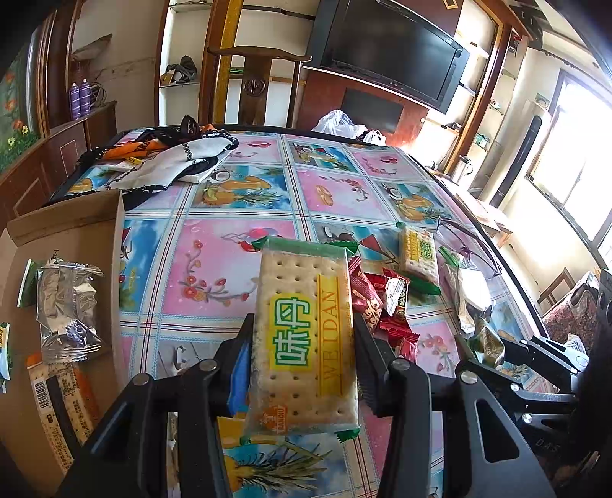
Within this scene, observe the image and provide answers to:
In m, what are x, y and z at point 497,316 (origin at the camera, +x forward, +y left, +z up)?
(0.235, -0.265, -0.080)

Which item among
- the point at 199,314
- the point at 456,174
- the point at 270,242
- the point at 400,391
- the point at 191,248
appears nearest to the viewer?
the point at 400,391

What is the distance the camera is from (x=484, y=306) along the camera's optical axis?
0.22m

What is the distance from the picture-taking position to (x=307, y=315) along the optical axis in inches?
4.08

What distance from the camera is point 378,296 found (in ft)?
0.58

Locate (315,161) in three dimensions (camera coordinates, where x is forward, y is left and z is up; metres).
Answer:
(0.418, -0.021, 0.183)

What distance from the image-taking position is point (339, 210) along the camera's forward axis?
314 mm

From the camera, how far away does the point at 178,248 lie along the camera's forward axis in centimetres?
21.1

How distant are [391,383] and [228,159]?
398 millimetres

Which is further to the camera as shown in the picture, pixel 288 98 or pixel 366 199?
pixel 288 98

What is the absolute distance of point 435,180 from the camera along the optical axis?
0.49m

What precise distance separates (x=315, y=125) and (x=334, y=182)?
128.9 cm

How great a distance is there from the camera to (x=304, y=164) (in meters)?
0.40

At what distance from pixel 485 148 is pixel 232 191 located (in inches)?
103.35

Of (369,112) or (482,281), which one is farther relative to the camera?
(369,112)

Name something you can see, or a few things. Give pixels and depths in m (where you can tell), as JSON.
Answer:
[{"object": "tablecloth", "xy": [214, 265], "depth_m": 0.208}, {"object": "cracker pack", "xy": [306, 336], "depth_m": 0.098}, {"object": "open cardboard box", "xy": [72, 233]}, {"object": "crumpled foil packet", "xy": [67, 311]}]

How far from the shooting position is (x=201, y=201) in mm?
270

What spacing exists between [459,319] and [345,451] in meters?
0.18
